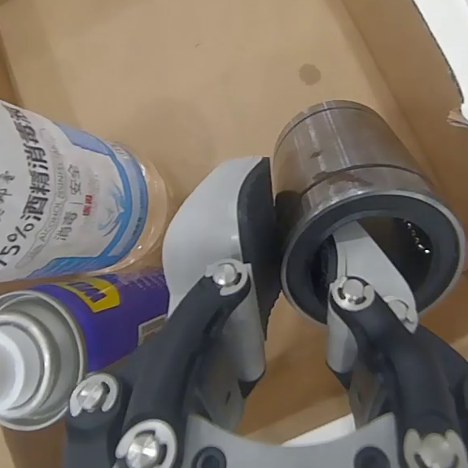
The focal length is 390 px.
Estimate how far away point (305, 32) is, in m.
0.217
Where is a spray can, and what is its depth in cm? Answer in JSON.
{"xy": [35, 342], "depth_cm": 11.1}
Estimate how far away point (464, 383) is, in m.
0.075
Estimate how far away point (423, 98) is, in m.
0.170
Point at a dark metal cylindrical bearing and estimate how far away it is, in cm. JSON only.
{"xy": [343, 168], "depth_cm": 11.9}
